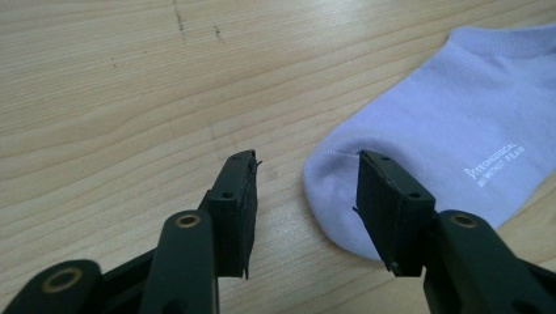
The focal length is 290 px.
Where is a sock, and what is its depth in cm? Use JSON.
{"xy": [462, 122], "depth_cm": 14.8}
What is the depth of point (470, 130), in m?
0.15
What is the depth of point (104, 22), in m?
0.18
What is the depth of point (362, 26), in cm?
18.1
